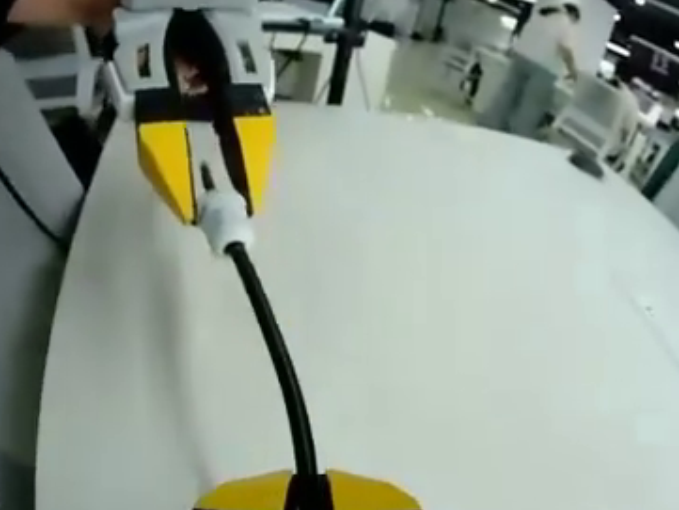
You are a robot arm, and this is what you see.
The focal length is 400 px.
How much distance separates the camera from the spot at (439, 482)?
Around 18.7 centimeters.
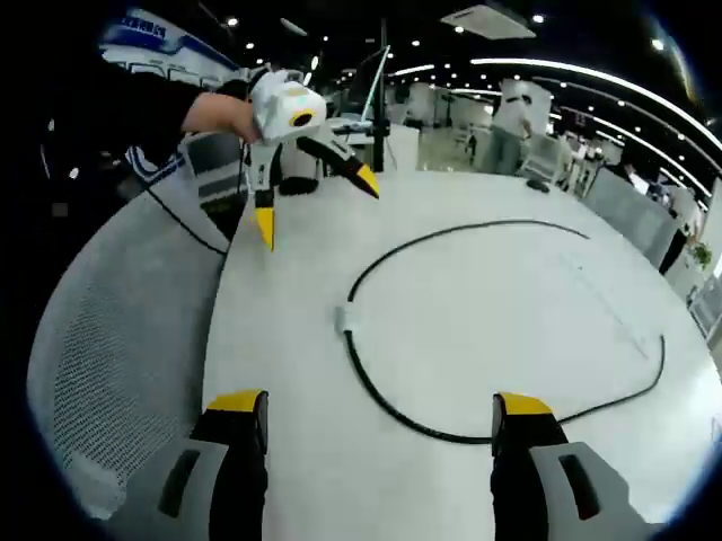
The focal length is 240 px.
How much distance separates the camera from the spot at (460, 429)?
Around 14.9 centimeters.
